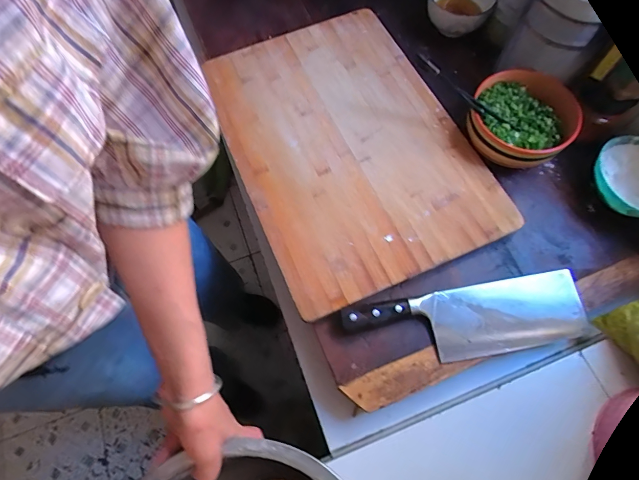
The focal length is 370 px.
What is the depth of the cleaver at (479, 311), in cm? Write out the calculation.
Edges: (345, 330), (577, 288)
Real span ≈ 30.4 cm
Span in the image = sqrt((577 - 345)^2 + (330 - 288)^2) = 236 px
Depth = focal length * real span / span in the image = 370 * 30.4 / 236 = 47.7 cm
